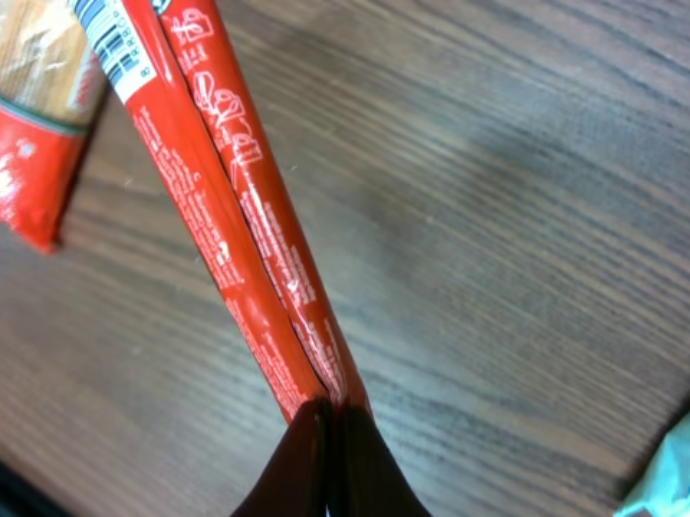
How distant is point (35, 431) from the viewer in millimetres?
269

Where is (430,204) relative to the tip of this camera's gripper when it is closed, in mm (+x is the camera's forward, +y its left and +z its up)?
(86, -34, 55)

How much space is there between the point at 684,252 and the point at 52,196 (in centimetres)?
26.3

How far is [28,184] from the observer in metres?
0.210

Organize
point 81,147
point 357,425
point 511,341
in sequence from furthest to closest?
point 81,147 > point 511,341 > point 357,425

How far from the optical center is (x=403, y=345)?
0.634 ft

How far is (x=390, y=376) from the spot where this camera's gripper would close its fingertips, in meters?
0.106

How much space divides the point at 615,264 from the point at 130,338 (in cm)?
22.1

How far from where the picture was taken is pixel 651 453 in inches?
6.76

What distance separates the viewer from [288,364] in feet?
0.302

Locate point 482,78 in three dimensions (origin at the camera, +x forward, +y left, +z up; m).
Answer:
(0.168, -0.049, 0.065)

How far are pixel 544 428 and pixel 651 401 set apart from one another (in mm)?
39

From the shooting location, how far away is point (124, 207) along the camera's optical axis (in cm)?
22.4

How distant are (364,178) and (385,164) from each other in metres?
0.010

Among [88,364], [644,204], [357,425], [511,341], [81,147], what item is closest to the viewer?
[357,425]

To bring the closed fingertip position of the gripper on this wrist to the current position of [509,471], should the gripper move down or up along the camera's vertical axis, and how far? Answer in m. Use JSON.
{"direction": "down", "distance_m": 0.052}

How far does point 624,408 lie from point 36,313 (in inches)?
11.25

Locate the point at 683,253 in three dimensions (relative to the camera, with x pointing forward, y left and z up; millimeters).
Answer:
(158, -115, 2)

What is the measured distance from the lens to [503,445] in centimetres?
18.8

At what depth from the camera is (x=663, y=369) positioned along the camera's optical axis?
0.166 m

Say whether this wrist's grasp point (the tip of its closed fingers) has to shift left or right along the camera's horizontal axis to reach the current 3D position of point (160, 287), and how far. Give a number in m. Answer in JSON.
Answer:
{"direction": "left", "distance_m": 0.088}

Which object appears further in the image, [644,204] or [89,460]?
[89,460]

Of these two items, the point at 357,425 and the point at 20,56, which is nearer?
the point at 357,425

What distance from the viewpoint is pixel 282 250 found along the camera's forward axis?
89mm

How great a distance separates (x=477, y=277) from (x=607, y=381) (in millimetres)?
60

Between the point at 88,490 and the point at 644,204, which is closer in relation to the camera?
the point at 644,204

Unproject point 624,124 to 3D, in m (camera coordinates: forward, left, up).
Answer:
(0.157, -0.094, 0.045)
